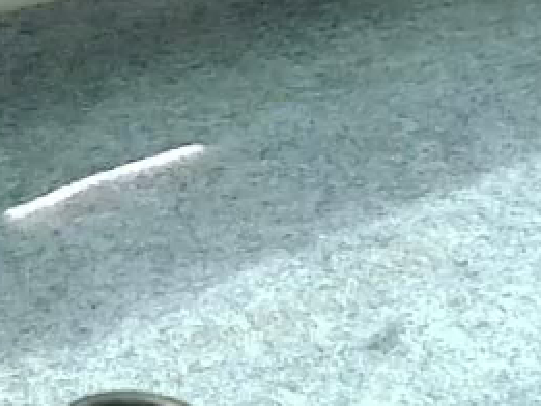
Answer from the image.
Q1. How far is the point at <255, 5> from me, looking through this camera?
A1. Approx. 0.462 meters

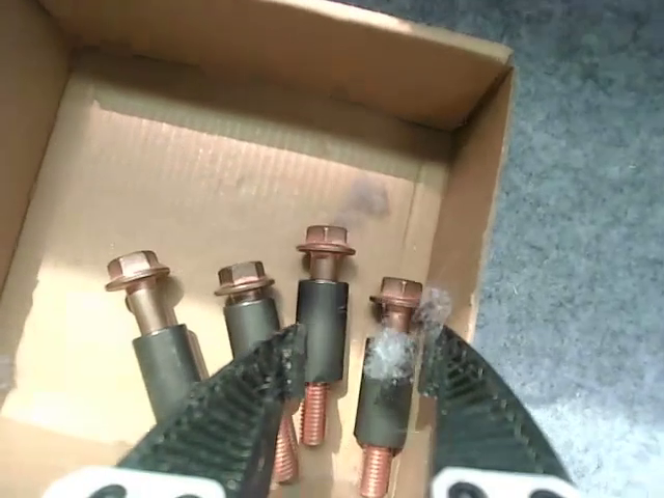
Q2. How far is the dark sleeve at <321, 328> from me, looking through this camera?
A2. Approx. 0.156 meters

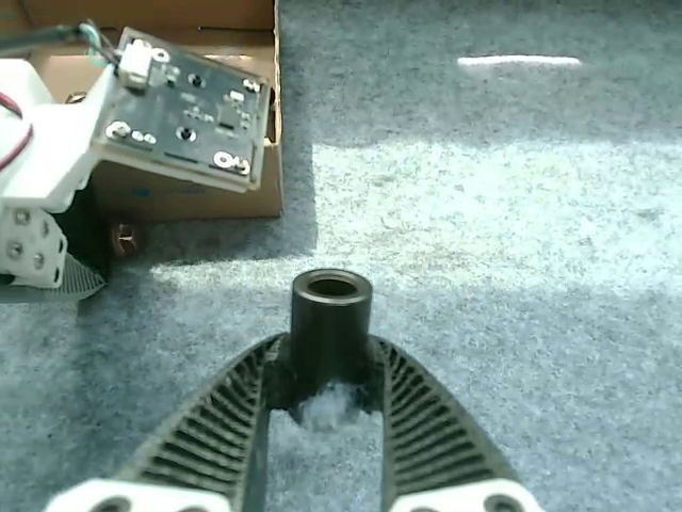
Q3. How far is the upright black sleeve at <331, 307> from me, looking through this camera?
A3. Approx. 0.111 meters

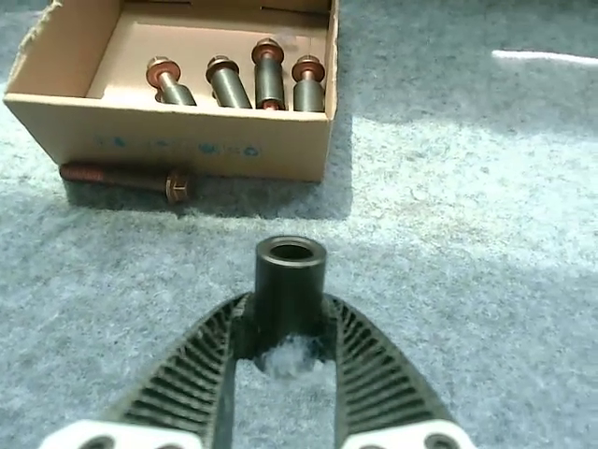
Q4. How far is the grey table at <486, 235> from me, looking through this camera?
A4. Approx. 0.227 meters

